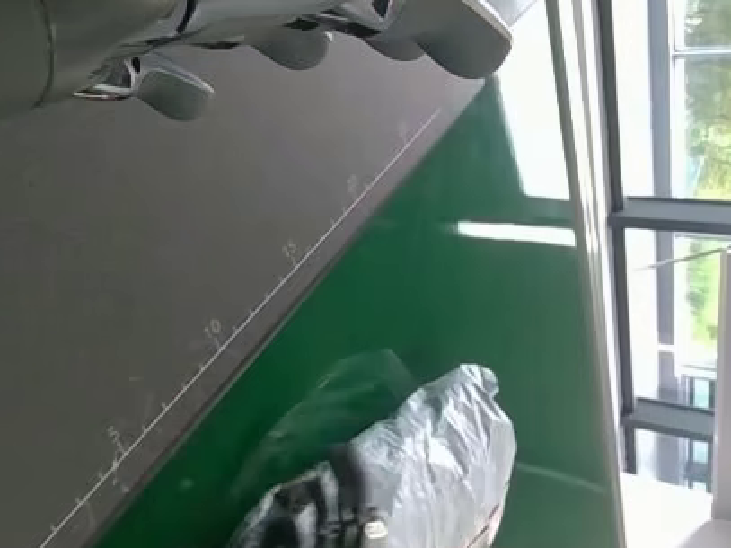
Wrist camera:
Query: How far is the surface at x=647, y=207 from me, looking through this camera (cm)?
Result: 335.8 centimeters
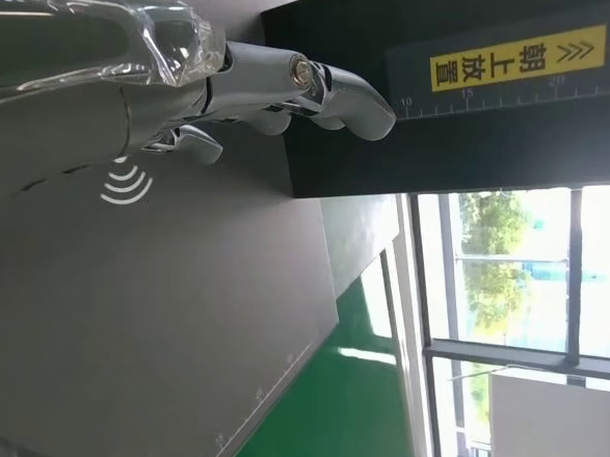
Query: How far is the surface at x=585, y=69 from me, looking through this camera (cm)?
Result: 27.8 centimeters
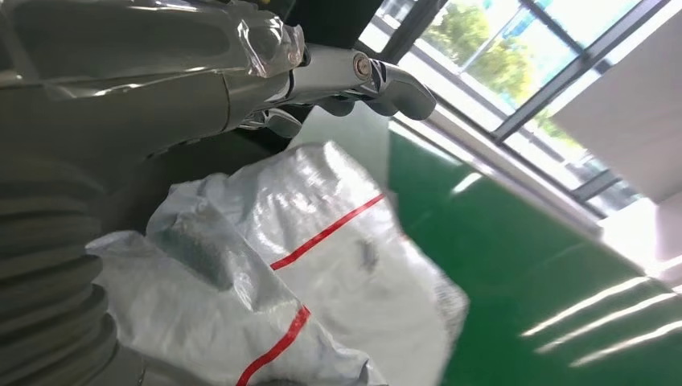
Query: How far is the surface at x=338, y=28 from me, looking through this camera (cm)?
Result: 26.4 centimeters
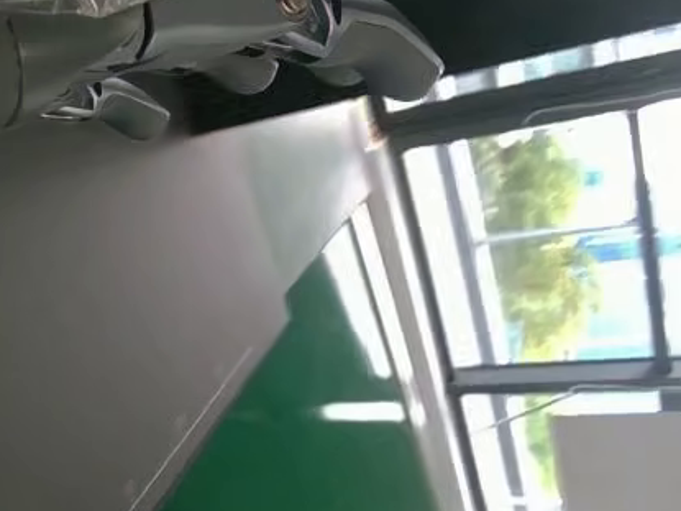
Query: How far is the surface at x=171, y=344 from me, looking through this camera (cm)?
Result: 37.4 centimeters
